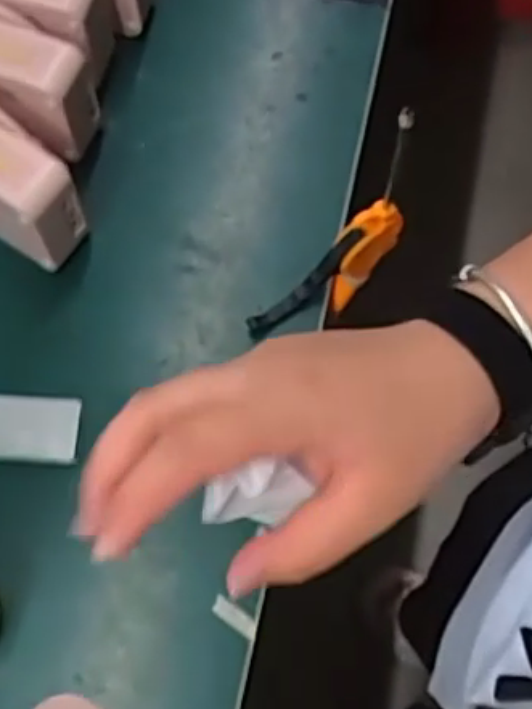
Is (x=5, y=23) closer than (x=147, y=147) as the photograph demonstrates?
Yes

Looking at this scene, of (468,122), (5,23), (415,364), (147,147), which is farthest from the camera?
(468,122)

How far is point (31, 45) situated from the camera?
2.041ft

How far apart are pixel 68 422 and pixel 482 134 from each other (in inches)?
47.52

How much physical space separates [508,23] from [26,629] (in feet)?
3.992

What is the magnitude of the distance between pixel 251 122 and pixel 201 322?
0.559 feet

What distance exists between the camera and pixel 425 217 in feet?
5.617

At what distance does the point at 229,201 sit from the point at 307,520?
1.305 ft

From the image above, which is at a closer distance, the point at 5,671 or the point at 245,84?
the point at 5,671

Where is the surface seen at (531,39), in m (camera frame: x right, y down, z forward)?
(0.439, -0.522, 1.484)

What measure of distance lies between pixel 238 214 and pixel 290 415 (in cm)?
39.2

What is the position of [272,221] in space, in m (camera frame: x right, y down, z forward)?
(0.005, -0.100, 0.676)

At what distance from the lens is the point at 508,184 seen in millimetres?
1717

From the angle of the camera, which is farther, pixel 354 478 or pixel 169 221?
pixel 169 221

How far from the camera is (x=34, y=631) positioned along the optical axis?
633 mm

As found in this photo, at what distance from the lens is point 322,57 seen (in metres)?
0.716

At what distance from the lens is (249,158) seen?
70.0 centimetres

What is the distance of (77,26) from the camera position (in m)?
0.636

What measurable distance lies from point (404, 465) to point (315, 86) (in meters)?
0.457

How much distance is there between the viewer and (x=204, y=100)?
72.1cm

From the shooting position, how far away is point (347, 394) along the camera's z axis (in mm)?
318

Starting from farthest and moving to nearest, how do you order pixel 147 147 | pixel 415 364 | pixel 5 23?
pixel 147 147, pixel 5 23, pixel 415 364

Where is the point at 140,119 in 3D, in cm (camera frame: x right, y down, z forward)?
(-10.0, -18.7, 71.6)
